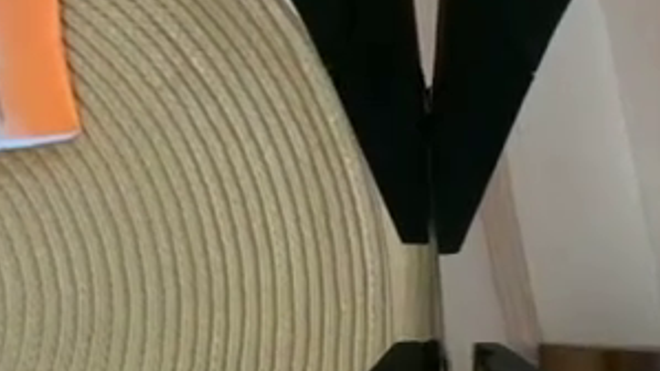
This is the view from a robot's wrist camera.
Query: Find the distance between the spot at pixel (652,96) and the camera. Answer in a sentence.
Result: The depth is 24.4 cm.
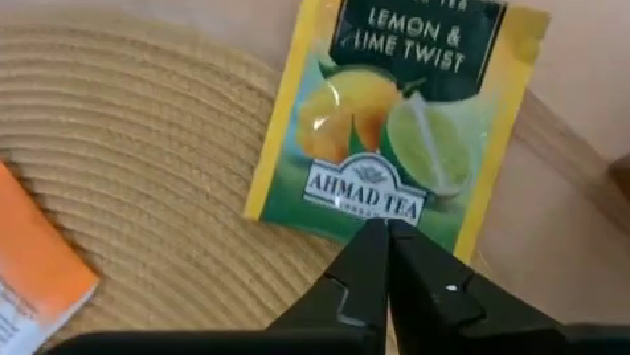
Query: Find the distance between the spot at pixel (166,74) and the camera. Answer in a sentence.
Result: The depth is 14.3 cm.
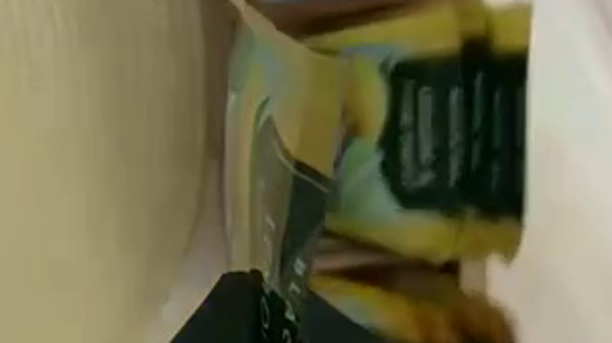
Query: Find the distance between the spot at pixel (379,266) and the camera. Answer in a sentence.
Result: The depth is 20.3 cm.
